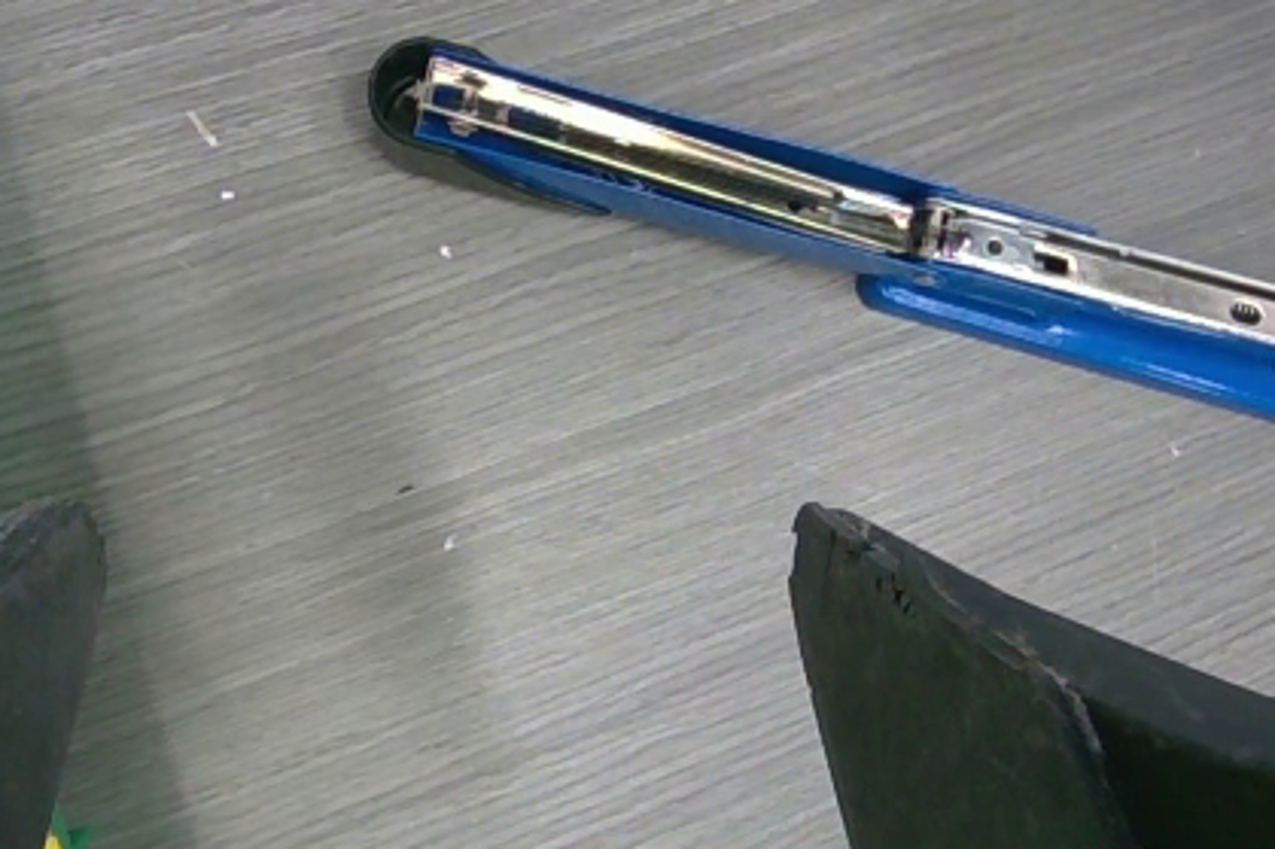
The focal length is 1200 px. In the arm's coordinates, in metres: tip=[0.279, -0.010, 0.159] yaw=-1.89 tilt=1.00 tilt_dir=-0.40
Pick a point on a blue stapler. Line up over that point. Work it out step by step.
Blue stapler: pixel (941, 257)
Going straight down, the gripper lands at: (372, 533)
Error right in the picture ~ 0.138 m
Error up in the picture ~ 0.068 m
Picture right, in the arm's axes = (cos(yaw), sin(yaw)) = (cos(-1.89), sin(-1.89)) = (-0.314, -0.949)
Picture up, in the arm's axes = (-sin(yaw), cos(yaw)) = (0.949, -0.314)
Move = error right * picture right + error up * picture up = 0.138 * (-0.314, -0.949) + 0.068 * (0.949, -0.314) = (0.021, -0.152) m
Goal = tip + move = (0.279, -0.010) + (0.021, -0.152) = (0.300, -0.162) m
Distance to move = sqrt(0.021**2 + (-0.152)**2) = 0.153 m
Lined up already (within 0.02 m)? 0.153 >= 0.02, so no
